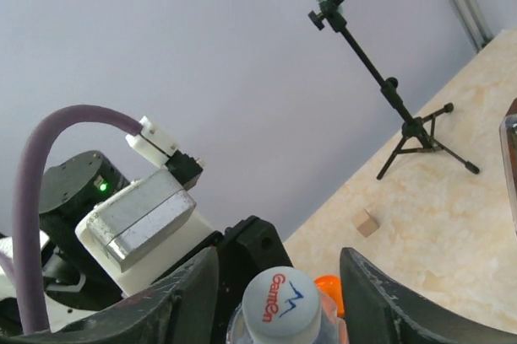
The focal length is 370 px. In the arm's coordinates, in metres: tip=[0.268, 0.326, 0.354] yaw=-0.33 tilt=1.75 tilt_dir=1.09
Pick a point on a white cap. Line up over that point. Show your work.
White cap: pixel (280, 301)
Where the gripper would land: (286, 261)
Gap right in the picture: about -0.005 m
Gap up in the picture: about -0.016 m
Picture right, in the arm's axes = (cos(yaw), sin(yaw)) = (cos(-0.33), sin(-0.33)) = (0.946, -0.324)
Picture up, in the arm's axes = (-sin(yaw), cos(yaw)) = (0.324, 0.946)
Move = gap right * picture right + gap up * picture up = -0.005 * (0.946, -0.324) + (-0.016) * (0.324, 0.946) = (-0.010, -0.014) m
Goal = tip + move = (0.268, 0.326) + (-0.010, -0.014) = (0.258, 0.312) m
Distance to move = sqrt((-0.010)^2 + (-0.014)^2) = 0.017 m
Lined up before moving (within 0.02 m)? 0.017 < 0.02, so yes
